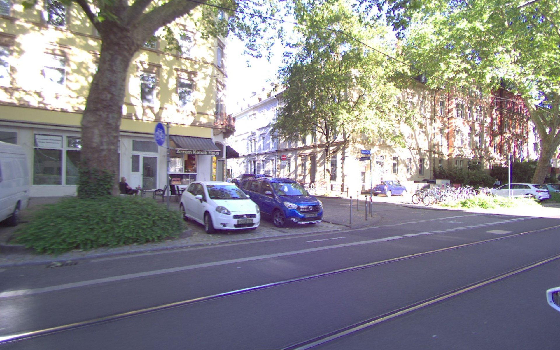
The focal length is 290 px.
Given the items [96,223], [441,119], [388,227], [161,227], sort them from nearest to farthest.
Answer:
[96,223] → [161,227] → [388,227] → [441,119]

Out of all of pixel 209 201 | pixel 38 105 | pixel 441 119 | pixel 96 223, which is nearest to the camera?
pixel 96 223

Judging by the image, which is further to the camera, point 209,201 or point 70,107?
point 70,107

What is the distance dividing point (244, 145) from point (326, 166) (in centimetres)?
2589

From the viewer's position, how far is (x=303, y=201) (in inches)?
388

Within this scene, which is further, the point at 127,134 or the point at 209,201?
the point at 127,134

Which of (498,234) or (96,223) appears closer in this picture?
(96,223)

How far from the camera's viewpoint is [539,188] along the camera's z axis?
21.3 metres

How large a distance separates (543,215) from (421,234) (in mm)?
8630

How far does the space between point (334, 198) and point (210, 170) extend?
9348 millimetres

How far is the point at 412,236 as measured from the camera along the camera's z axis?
7.62 meters

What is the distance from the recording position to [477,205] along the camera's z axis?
17223 mm

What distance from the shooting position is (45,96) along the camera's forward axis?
15.9m

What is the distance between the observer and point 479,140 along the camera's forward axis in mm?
40726

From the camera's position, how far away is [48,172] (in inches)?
632

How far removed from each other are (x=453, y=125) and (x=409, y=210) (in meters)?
28.0

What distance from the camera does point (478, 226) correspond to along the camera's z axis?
9.63 meters

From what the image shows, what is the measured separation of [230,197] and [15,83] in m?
15.1

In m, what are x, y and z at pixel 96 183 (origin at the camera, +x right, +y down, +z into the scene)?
(-5.16, 0.16, 7.97)

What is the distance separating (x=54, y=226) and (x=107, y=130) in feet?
9.09

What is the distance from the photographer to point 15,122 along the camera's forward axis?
49.3 ft

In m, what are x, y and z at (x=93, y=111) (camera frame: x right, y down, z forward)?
(-5.05, -1.68, 7.67)

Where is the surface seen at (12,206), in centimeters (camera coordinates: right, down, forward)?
(-817, 86, 869)
